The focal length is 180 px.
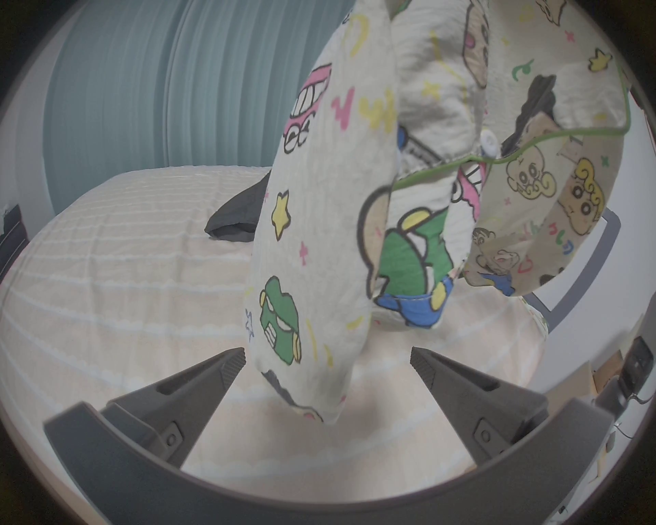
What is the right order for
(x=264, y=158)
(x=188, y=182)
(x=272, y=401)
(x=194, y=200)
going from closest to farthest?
(x=272, y=401)
(x=194, y=200)
(x=188, y=182)
(x=264, y=158)

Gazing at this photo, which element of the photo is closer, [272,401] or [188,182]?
[272,401]

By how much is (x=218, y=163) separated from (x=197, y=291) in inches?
55.11

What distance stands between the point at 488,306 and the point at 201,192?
0.964 m

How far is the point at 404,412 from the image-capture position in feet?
0.518

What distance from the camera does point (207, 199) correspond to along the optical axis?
0.502 metres

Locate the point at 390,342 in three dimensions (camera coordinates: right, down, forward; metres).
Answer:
(0.091, 0.116, 0.235)

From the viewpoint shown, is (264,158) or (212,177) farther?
(264,158)

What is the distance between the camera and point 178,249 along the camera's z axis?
0.286 metres

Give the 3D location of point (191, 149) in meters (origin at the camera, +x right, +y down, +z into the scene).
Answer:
(-1.035, -0.864, 0.994)

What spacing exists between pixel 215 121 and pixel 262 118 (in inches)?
14.06

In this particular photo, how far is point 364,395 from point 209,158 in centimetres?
164.3

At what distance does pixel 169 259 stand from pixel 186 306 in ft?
0.422

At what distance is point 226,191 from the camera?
577 mm

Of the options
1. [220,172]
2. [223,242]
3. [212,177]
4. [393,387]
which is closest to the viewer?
[393,387]

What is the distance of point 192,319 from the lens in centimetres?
19.5

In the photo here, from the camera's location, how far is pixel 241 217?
13.25 inches

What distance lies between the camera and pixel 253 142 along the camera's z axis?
1.150 metres

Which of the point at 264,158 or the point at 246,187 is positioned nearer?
the point at 246,187

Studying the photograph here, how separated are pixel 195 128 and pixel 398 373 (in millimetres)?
1716

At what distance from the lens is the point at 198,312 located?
20.5 cm

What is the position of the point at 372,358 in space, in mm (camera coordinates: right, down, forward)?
(59, 126, 212)

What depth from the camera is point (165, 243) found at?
0.291 metres
